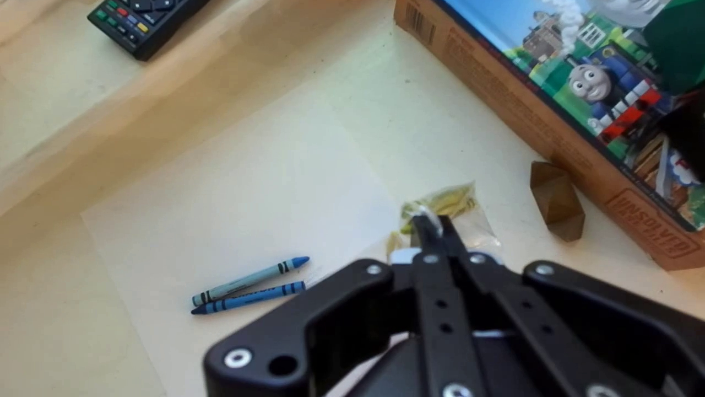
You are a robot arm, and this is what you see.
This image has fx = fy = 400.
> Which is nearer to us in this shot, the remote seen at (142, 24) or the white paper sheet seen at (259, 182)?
the remote
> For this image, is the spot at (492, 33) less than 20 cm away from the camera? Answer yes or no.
no
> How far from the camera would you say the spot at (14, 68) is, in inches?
10.9 in
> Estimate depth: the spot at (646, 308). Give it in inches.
4.1 in
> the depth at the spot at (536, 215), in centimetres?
31.3 cm
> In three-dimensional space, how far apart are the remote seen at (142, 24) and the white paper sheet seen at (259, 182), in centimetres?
13.3 cm
